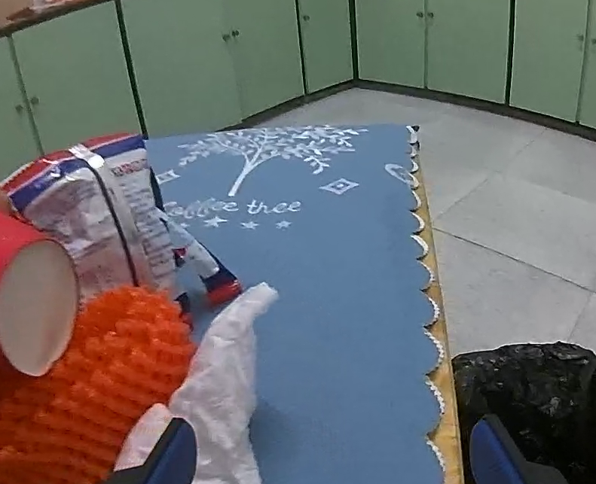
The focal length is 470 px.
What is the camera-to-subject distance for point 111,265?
0.230 m

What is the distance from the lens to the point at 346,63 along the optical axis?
8.423 feet

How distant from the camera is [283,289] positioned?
0.958 feet

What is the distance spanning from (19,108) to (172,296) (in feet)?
5.077

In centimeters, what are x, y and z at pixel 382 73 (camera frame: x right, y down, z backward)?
(46.6, -98.2, -251.5)

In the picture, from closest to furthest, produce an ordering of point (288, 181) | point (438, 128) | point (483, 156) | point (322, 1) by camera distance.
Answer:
1. point (288, 181)
2. point (483, 156)
3. point (438, 128)
4. point (322, 1)

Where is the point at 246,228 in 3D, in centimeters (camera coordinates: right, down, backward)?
(-4.1, -1.1, -36.1)

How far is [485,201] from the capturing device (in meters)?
1.392

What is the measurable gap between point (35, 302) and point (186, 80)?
6.231 ft

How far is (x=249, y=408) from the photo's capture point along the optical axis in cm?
17.1

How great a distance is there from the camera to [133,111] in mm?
1745

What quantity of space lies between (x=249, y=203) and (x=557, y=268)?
986 millimetres

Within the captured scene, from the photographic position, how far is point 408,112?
2.198 meters

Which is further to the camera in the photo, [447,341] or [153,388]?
[447,341]

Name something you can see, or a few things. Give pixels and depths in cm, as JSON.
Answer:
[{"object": "black-lined bin", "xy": [582, 412], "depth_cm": 43.2}, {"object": "crumpled snack wrapper", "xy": [100, 224], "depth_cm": 22.5}, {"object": "white tissue", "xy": [228, 412], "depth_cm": 16.7}]

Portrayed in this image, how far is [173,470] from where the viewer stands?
9.4cm

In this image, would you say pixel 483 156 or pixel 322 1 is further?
pixel 322 1

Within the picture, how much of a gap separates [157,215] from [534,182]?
1.537m
